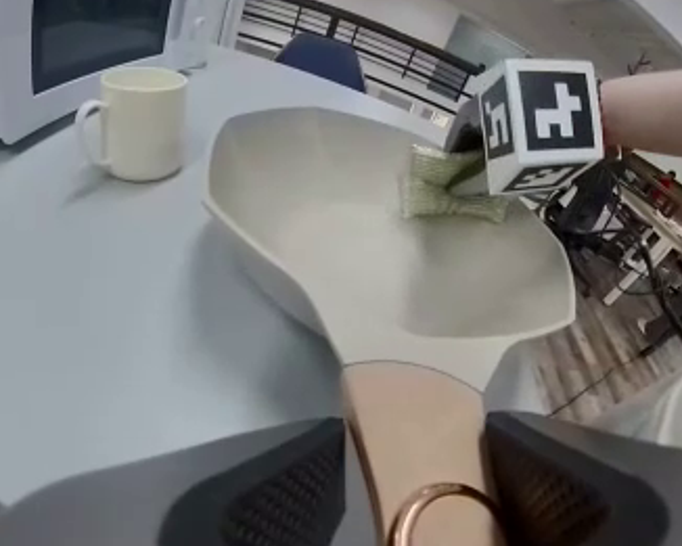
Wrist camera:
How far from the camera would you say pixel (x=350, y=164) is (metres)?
About 0.339 metres from the camera.
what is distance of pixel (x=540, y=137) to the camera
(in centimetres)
Close to 15.7 centimetres.
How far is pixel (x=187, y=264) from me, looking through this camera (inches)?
Its depth is about 8.9 inches.
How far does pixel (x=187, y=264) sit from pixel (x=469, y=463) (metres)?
Roughly 0.218 metres in a straight line.
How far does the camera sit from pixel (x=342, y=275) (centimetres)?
Looks like 28.2 centimetres.
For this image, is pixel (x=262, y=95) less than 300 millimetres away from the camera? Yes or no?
no
